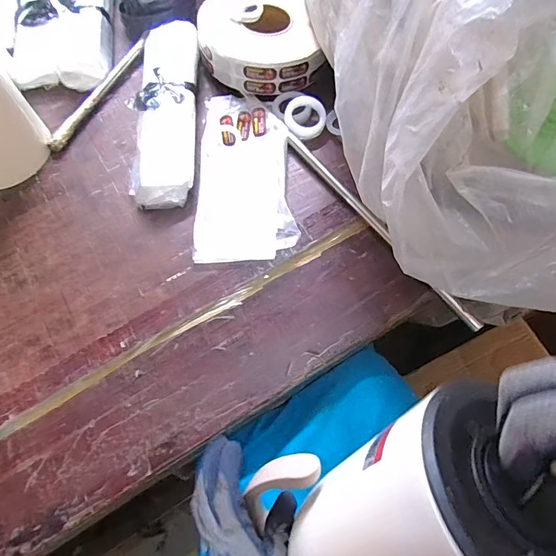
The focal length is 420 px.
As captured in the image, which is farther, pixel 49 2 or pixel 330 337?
pixel 49 2

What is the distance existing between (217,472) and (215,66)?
543 mm

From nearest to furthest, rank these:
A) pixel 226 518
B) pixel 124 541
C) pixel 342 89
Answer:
pixel 226 518
pixel 342 89
pixel 124 541

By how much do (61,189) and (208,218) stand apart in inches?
8.64

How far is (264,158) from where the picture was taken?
57.1 cm

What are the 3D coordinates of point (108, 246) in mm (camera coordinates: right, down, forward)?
(-218, -40, 535)

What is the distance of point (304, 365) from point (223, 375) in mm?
91

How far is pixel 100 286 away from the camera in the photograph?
513 mm

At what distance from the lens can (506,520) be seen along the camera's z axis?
0.216 metres

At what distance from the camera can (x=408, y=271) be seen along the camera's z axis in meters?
0.371

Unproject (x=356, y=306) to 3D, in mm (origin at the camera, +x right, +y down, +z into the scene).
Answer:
(92, 34, 492)

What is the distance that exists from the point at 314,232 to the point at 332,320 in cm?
11.9

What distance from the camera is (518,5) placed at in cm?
28.4

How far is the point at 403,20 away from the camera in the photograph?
336 millimetres

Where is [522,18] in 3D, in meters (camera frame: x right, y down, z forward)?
(0.171, -0.181, 0.291)

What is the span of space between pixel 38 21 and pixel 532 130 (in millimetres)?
758

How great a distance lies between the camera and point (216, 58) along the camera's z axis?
599 millimetres

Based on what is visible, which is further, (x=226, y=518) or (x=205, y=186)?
(x=205, y=186)

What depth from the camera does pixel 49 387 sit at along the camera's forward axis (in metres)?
0.465

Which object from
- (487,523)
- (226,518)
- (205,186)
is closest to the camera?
(487,523)

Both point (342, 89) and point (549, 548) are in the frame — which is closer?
point (549, 548)

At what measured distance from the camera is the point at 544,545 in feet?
0.705

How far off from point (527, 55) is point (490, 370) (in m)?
0.462
